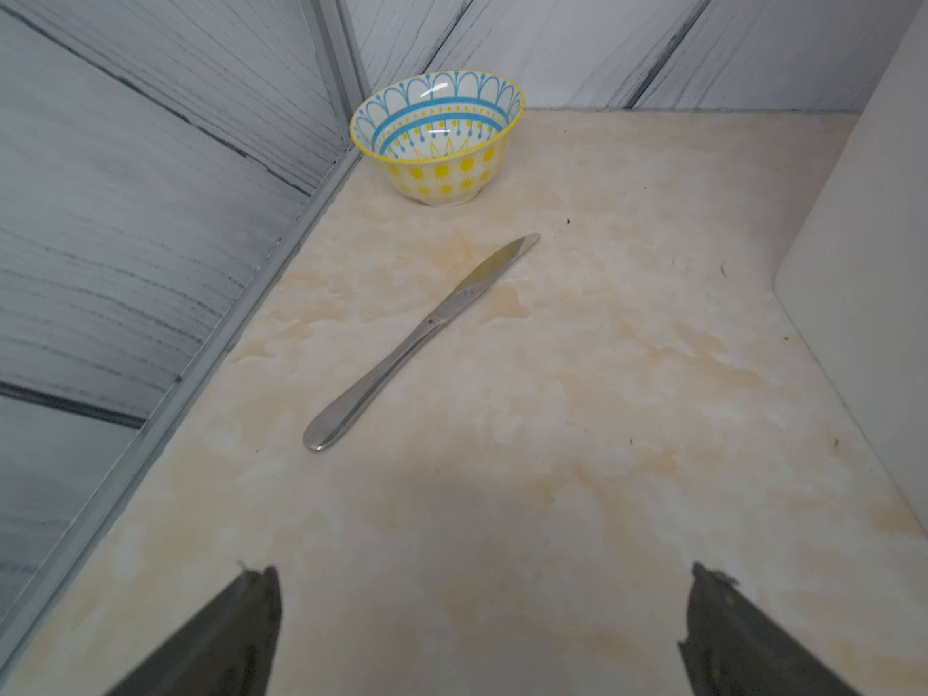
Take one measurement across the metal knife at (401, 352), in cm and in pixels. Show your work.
True size ≈ 17.1 cm
Endpoints: (307, 447), (515, 240)
Size in pixels = √((515 - 307)² + (447 - 240)²) = 293 px
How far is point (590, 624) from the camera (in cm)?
16.1
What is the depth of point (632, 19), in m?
0.36
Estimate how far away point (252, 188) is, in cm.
35.9
